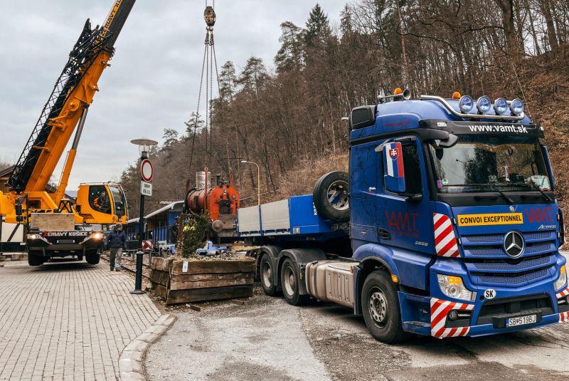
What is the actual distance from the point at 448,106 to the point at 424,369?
10.4 feet

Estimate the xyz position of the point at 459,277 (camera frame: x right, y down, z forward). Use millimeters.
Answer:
(1959, 973, 5117)

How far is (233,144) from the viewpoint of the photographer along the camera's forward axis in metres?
46.8

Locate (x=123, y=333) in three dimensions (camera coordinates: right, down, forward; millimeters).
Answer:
(-2320, 2059, 6570)

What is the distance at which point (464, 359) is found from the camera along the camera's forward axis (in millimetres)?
5340

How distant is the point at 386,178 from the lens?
5867 mm

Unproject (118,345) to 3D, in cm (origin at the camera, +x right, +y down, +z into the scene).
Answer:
(-215, 200, 592)

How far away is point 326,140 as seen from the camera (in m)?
39.0

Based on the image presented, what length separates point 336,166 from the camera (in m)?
31.8

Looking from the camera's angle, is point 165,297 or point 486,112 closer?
point 486,112

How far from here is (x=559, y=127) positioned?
19.9 m

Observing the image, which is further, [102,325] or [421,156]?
[102,325]

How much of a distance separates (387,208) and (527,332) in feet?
8.82

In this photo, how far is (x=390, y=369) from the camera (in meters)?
4.98

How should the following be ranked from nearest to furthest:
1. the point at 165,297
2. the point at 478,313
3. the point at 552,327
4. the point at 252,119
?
1. the point at 478,313
2. the point at 552,327
3. the point at 165,297
4. the point at 252,119

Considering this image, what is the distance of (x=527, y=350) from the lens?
5.58 meters

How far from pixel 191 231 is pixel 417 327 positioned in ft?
18.7

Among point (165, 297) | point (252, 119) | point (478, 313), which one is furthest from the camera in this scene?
point (252, 119)

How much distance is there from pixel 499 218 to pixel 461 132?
113 cm

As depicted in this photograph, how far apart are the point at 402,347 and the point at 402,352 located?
0.26 meters

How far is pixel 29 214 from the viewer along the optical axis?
1630 centimetres

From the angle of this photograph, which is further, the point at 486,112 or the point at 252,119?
the point at 252,119

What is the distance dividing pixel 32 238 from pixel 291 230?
36.1 feet
